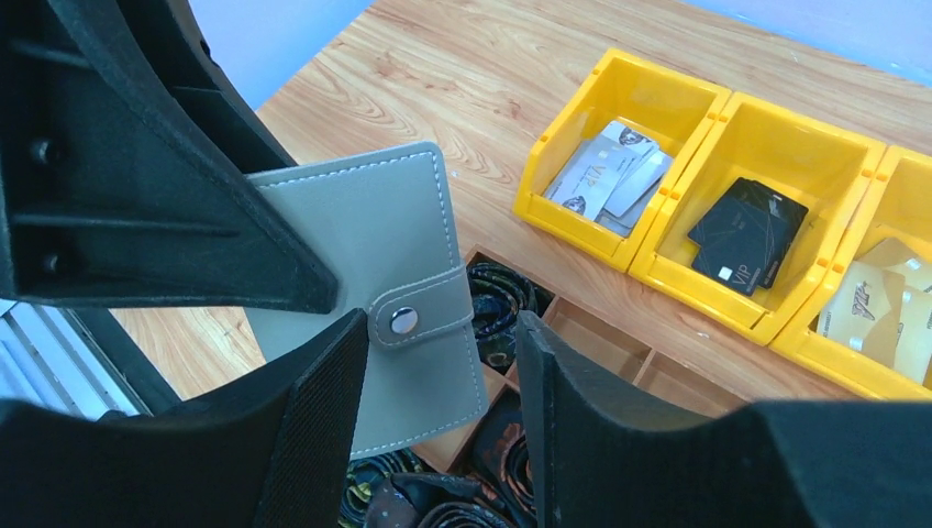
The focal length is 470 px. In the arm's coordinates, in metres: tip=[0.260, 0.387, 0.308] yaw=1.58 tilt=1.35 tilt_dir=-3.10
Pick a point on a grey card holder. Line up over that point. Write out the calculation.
Grey card holder: pixel (364, 204)
Spot straight below the gripper: (452, 339)
Offset right in the picture ~ -0.019 m
Offset up in the picture ~ 0.029 m
Picture right, in the arm's axes = (cos(yaw), sin(yaw)) = (cos(1.58), sin(1.58)) = (-0.009, 1.000)
Picture up, in the arm's axes = (-sin(yaw), cos(yaw)) = (-1.000, -0.009)
Move = offset right * picture right + offset up * picture up = -0.019 * (-0.009, 1.000) + 0.029 * (-1.000, -0.009) = (-0.029, -0.019) m
Target = tip + move = (0.260, 0.387) + (-0.029, -0.019) = (0.231, 0.368) m
Length of the move = sqrt((-0.029)**2 + (-0.019)**2) = 0.035 m
Lined up already (within 0.02 m)? 0.035 >= 0.02, so no
